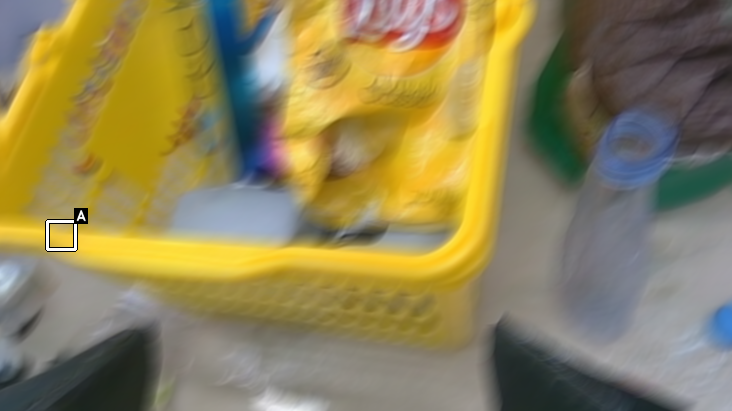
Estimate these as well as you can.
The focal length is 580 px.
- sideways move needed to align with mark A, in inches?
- Estimate: 5.6 in left.
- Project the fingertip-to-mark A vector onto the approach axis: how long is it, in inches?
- About 5.3 in.
